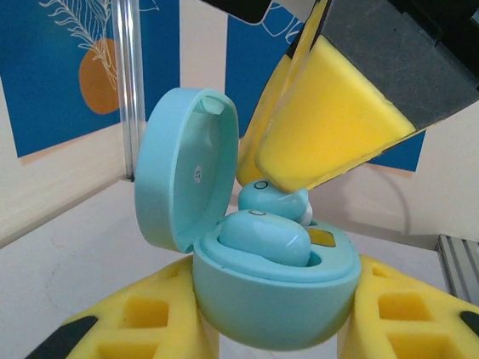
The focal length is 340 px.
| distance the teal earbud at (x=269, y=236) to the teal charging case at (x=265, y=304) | 14 millimetres. |
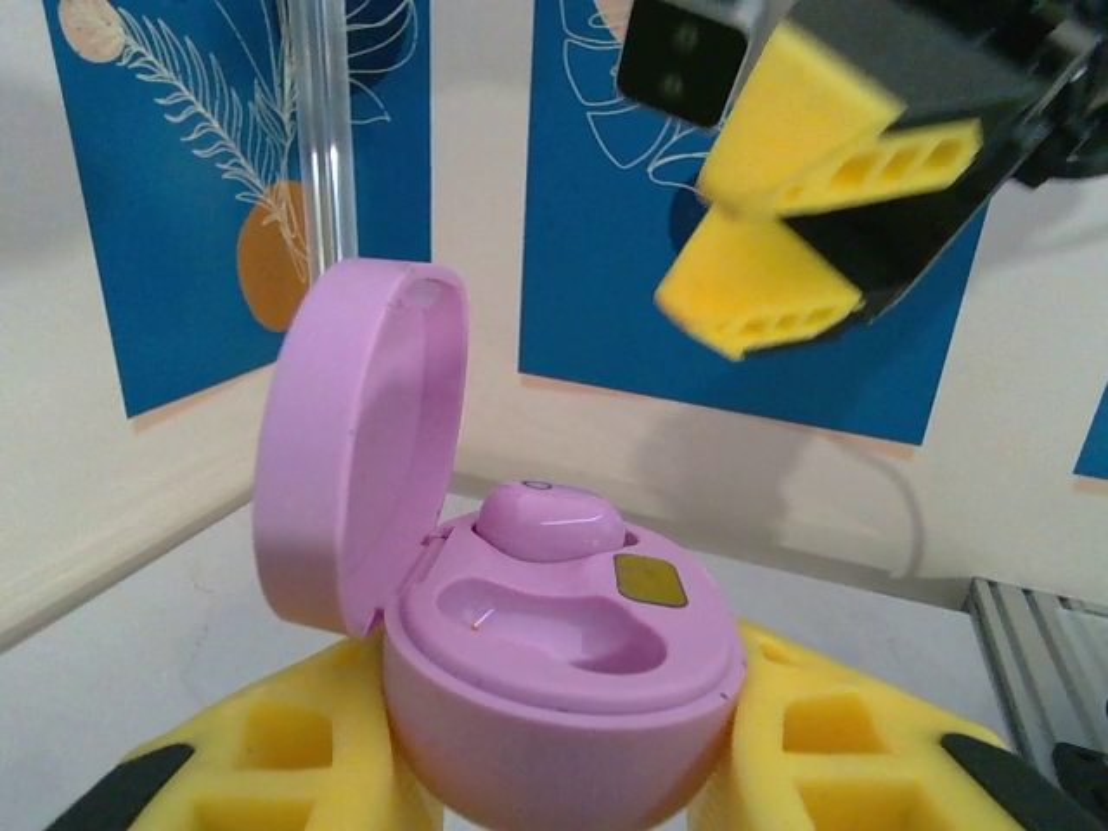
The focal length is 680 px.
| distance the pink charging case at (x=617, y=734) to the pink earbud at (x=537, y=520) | 34 millimetres. |
